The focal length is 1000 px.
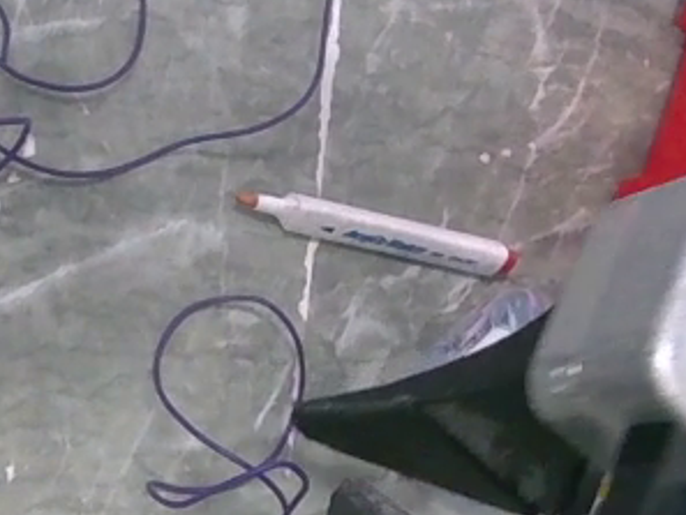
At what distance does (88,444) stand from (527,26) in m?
0.24

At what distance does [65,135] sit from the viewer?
0.30 metres

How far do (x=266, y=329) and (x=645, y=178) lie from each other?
17.2 cm

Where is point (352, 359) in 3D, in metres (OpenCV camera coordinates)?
(0.002, 0.035, 0.347)

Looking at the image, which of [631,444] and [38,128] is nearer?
[631,444]

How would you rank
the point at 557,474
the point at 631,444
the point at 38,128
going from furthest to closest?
the point at 38,128
the point at 557,474
the point at 631,444

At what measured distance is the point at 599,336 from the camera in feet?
0.48

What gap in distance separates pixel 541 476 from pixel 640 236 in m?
0.12

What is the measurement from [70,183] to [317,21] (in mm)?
110

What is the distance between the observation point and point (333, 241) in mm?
346

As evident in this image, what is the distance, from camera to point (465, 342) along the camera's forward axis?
0.34 m

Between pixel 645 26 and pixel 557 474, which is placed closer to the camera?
pixel 557 474

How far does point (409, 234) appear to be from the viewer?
353mm

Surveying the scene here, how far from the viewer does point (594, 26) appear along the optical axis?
16.97 inches

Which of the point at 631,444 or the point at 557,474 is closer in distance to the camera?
the point at 631,444

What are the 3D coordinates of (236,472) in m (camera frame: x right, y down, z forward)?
(-0.034, 0.069, 0.317)

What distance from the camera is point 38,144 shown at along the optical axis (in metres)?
0.30

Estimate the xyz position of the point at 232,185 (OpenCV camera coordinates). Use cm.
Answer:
(-3.7, -2.3, 33.2)

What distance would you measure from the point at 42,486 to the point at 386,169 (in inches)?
6.49

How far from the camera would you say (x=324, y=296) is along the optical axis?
34.5 centimetres

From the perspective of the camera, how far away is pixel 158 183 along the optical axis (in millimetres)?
317

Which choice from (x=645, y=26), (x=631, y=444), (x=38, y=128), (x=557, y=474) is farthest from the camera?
(x=645, y=26)

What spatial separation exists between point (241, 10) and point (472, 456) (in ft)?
0.56
